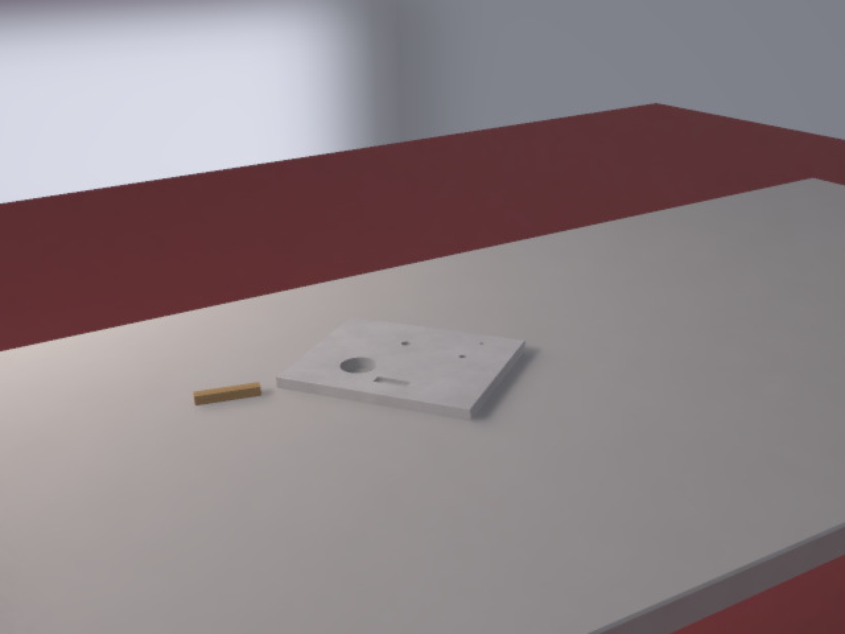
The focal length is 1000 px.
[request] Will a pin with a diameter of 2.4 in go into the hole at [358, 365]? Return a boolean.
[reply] false
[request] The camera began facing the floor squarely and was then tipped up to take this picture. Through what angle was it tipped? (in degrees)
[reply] 68
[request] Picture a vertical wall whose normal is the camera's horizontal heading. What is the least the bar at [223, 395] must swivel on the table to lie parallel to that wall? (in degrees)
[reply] 17
